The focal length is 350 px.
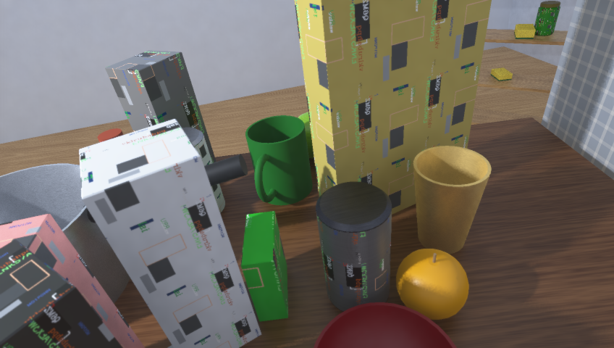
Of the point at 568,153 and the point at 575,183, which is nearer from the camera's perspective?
the point at 575,183

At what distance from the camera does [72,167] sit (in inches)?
17.24

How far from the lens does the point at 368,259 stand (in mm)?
303

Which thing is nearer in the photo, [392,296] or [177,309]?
[177,309]

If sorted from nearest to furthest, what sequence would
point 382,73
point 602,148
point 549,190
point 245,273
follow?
point 245,273
point 382,73
point 549,190
point 602,148

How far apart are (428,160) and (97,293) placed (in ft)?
1.11

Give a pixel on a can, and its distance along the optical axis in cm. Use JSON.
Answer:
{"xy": [355, 243], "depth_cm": 29.0}

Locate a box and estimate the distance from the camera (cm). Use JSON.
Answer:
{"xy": [265, 266], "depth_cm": 31.2}

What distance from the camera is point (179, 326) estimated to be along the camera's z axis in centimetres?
28.7

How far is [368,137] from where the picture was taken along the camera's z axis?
0.38 meters

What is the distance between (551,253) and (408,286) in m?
0.19

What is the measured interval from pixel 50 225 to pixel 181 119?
0.28 m

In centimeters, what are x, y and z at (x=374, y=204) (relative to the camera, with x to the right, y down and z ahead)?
(5.8, 2.6, 30.1)

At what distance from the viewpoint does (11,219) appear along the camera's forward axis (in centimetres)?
45.7

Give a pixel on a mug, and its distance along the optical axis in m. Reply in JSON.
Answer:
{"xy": [280, 159], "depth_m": 0.463}

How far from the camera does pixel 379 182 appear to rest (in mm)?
423

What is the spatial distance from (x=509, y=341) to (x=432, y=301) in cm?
8.0

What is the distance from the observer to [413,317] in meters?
0.31

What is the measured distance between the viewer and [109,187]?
0.686 feet

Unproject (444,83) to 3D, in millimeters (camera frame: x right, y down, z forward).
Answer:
(152, -101, 391)

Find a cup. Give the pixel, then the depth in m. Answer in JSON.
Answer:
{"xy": [447, 201], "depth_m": 0.348}
